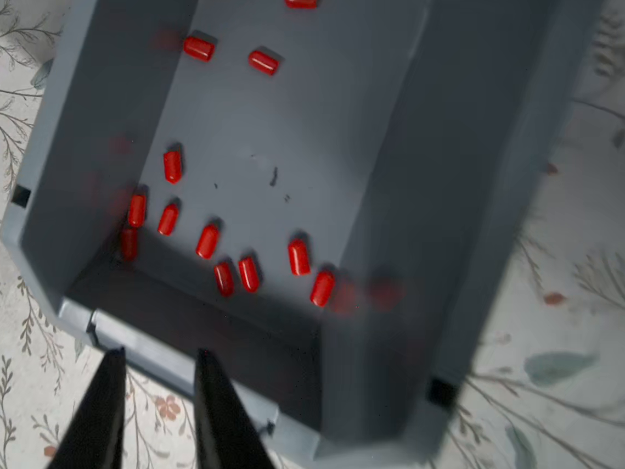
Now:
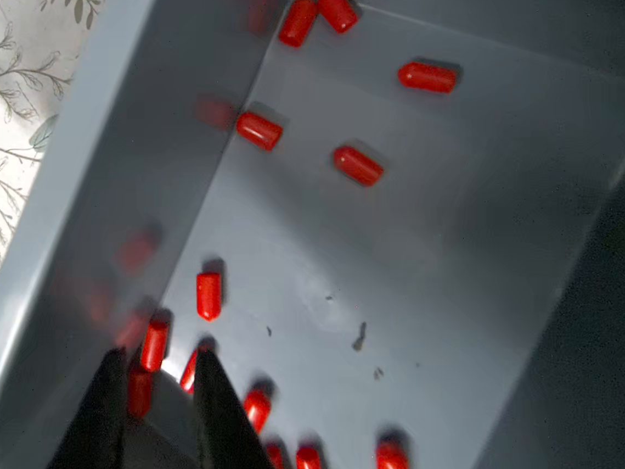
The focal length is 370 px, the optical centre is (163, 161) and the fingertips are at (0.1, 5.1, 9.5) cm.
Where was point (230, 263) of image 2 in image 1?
[185, 144]
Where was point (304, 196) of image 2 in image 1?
[232, 89]
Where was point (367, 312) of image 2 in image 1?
[277, 159]
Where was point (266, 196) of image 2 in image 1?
[207, 93]
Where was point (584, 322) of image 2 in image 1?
[399, 144]
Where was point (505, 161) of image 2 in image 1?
[350, 48]
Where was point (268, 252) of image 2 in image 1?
[211, 131]
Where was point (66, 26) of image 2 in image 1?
out of view
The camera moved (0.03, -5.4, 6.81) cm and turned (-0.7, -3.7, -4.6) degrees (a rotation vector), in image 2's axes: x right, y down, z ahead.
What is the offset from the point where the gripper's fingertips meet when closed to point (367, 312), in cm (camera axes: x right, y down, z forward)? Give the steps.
Match in image 1: (277, 159)
Lens distortion: small
With the camera's turn undone = (277, 159) rotated by (0.7, 3.7, 4.6) degrees = (304, 165)
Shift in y = 165 - 312 = -147 px
Pixels from centre = 165 - 161 = 4 px
Depth = (focal length × move down - pixels from centre × move ahead) / shift = (370 × (-5.4) - 4 × 6.81) / (-147) = (-1998 - 27.24) / (-147) = -2025.24 / (-147) = 13.8 cm
Right of the camera ≈ 7.7 cm
Down from the camera ≈ 5.3 cm
Offset = (right, down, depth) - fingertips = (7.7, 5.3, 13.8) - (0.1, 5.1, 9.5) = (7.6, 0.2, 4.3) cm
Between the fingers? no
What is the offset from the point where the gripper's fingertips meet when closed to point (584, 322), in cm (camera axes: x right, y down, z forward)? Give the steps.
Match in image 1: (399, 144)
Lens distortion: small
With the camera's turn undone = (399, 144) rotated by (0.7, 3.7, 4.6) degrees = (435, 159)
Shift in y = 159 - 322 = -163 px
Pixels from centre = 159 - 161 = -2 px
Depth = (focal length × move down - pixels from centre × move ahead) / shift = (370 × (-5.4) - (-2) × 6.81) / (-163) = (-1998 - (-13.62)) / (-163) = -1984.38 / (-163) = 12.2 cm
Right of the camera ≈ 14.0 cm
Down from the camera ≈ 5.0 cm
Offset = (right, down, depth) - fingertips = (14.0, 5.0, 12.2) - (0.1, 5.1, 9.5) = (13.9, -0.1, 2.7) cm
Between the fingers? no
